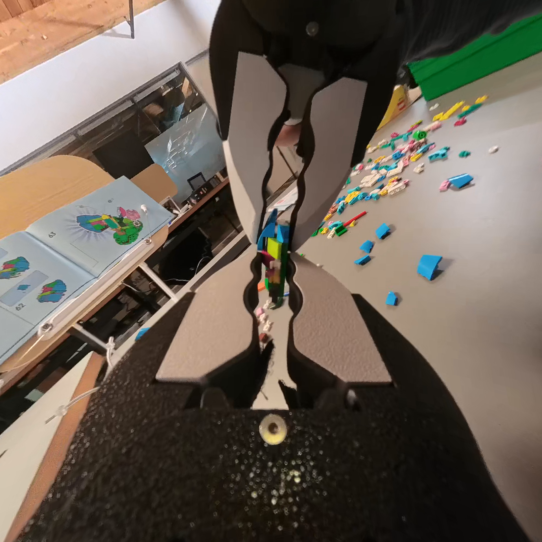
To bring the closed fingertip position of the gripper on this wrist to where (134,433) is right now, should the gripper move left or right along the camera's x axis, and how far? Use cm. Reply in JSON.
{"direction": "left", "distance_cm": 3.2}

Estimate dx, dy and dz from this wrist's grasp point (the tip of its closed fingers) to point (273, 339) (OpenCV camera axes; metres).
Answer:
(0.002, 0.092, 0.131)

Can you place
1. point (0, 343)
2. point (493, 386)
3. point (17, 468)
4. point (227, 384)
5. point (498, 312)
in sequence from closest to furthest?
point (227, 384) → point (493, 386) → point (498, 312) → point (0, 343) → point (17, 468)

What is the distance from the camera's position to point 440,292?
0.628 feet

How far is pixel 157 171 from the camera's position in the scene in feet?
5.144

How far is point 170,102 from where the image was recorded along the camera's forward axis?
11.639ft

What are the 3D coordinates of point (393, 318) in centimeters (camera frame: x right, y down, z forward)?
(10.7, 4.2, 19.9)

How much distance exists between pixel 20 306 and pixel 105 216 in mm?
186

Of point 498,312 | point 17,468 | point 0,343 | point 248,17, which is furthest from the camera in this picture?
point 17,468

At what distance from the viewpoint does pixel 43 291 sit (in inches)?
12.89

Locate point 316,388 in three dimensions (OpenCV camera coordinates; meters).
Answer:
(0.014, 0.036, 0.070)

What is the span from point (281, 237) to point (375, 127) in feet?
0.249

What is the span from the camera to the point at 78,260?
0.368 m

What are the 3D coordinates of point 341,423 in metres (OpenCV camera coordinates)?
(0.016, 0.034, 0.051)

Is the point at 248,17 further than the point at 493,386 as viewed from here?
No

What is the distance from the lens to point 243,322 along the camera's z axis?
0.081 meters

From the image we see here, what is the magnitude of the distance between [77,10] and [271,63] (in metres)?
4.690

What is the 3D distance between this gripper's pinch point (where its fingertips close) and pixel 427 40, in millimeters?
197

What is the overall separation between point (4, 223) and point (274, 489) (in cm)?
51.2

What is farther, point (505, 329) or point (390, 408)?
point (505, 329)

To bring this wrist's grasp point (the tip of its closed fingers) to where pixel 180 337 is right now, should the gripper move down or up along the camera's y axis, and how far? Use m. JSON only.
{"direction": "down", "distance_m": 0.031}

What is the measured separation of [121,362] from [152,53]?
478.6 centimetres

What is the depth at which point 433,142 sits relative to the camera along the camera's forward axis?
1.276 feet

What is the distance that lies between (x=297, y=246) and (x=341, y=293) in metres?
0.048

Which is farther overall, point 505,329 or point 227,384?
point 505,329

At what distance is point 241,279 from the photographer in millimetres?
102

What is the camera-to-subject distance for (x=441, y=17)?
0.157 m
